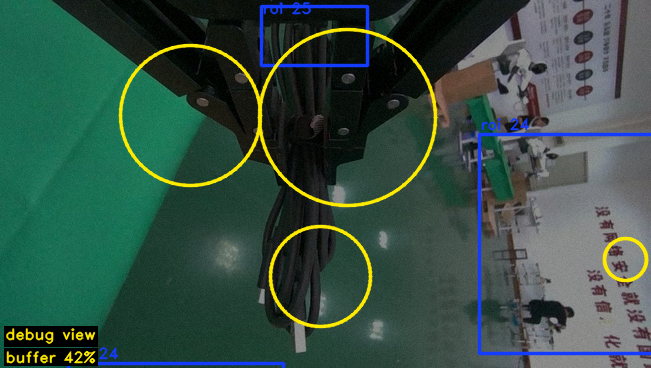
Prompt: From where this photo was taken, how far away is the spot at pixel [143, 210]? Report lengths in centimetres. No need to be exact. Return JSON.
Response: {"answer_cm": 41}

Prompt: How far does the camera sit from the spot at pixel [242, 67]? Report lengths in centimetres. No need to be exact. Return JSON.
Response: {"answer_cm": 9}

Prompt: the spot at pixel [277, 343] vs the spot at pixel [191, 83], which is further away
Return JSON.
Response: {"answer": "spot at pixel [277, 343]"}

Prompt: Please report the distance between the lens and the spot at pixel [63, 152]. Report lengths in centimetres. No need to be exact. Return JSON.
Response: {"answer_cm": 35}

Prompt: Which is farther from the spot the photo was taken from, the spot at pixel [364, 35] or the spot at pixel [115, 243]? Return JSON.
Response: {"answer": "spot at pixel [115, 243]"}

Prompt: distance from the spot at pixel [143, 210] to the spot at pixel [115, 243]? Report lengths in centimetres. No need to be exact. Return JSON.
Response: {"answer_cm": 5}

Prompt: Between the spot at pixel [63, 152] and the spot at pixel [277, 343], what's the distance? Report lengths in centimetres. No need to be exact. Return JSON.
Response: {"answer_cm": 40}

